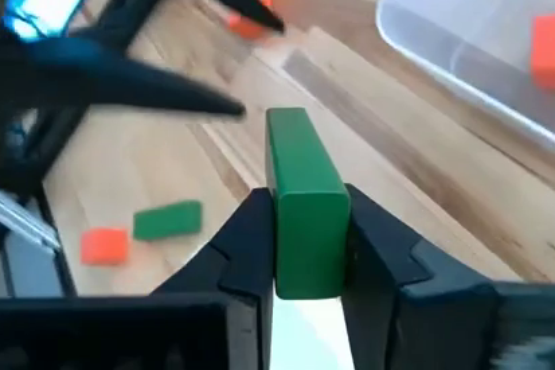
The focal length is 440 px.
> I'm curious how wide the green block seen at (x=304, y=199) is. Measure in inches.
0.6 in
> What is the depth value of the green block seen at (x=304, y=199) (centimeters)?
8.4 cm
